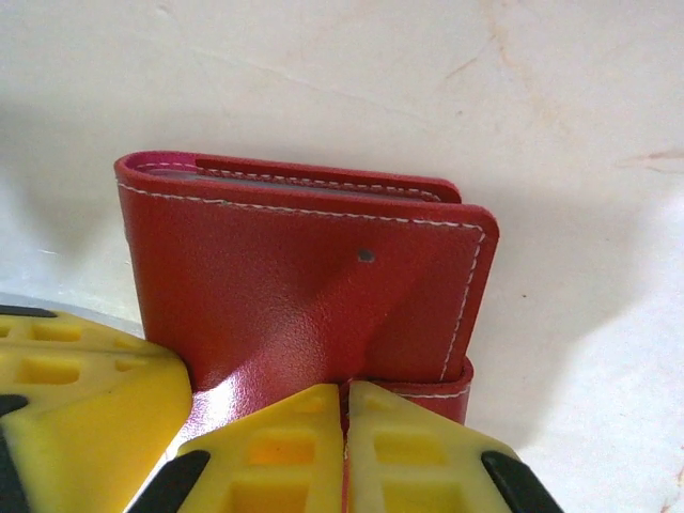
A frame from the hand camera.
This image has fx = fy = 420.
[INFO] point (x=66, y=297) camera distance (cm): 12
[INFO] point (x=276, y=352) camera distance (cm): 9
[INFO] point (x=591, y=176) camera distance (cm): 8
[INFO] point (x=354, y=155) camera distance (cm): 9
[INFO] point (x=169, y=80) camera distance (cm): 9
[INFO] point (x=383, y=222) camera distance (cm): 8
